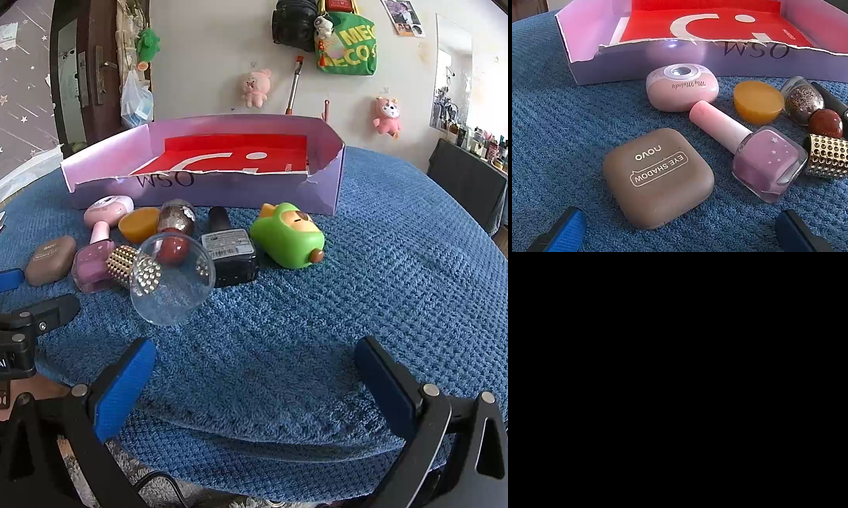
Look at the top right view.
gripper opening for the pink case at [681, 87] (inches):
2.0
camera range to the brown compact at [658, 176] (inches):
4.2
